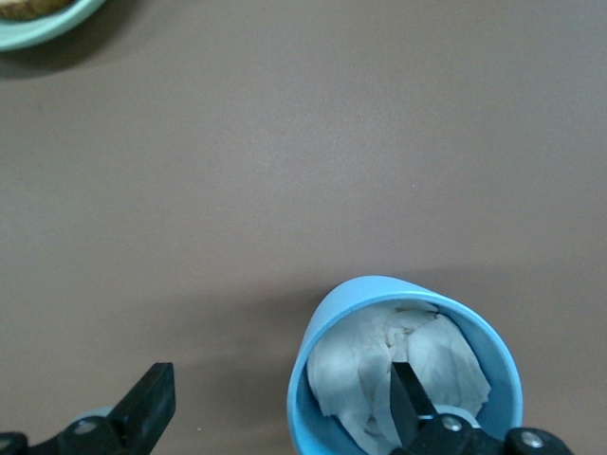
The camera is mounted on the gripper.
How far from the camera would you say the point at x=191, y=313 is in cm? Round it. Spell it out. twenty-three centimetres
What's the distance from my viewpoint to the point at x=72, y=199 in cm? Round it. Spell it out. twenty-two centimetres
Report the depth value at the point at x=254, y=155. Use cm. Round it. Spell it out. twenty-two centimetres
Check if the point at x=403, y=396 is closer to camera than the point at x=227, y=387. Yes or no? yes
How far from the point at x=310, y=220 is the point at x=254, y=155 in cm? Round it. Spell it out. five centimetres
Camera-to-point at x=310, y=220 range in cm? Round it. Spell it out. twenty-two centimetres
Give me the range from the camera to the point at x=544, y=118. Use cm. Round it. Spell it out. twenty-two centimetres
